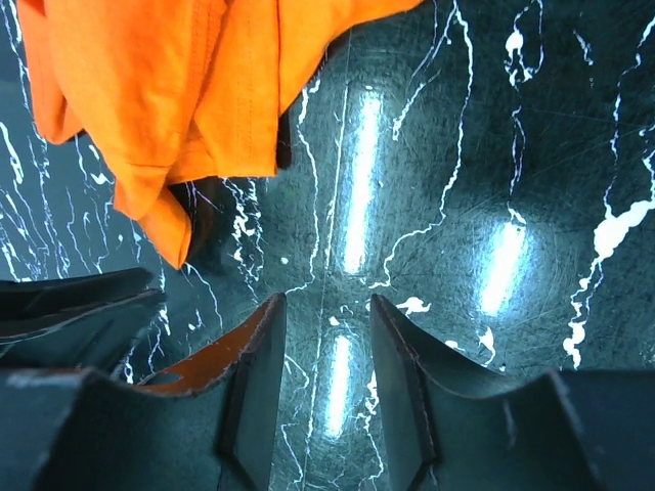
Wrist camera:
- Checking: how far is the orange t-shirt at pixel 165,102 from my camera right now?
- The camera is 18.5cm from the orange t-shirt at pixel 165,102.
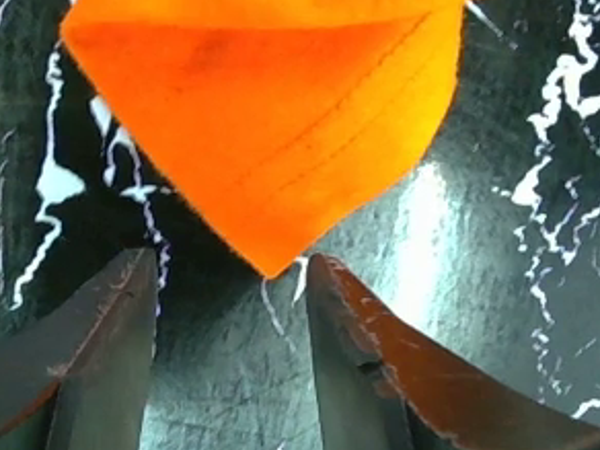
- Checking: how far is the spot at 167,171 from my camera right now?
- The camera is 14.6cm from the spot at 167,171.
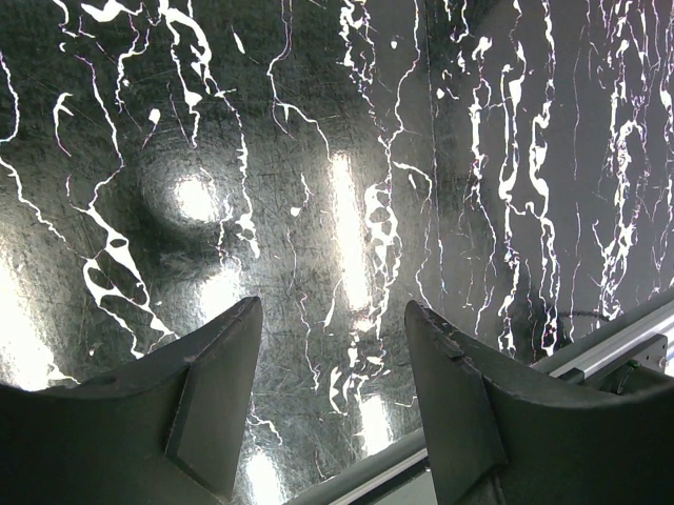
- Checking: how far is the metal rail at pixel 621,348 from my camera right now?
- The camera is 48.2cm from the metal rail at pixel 621,348.
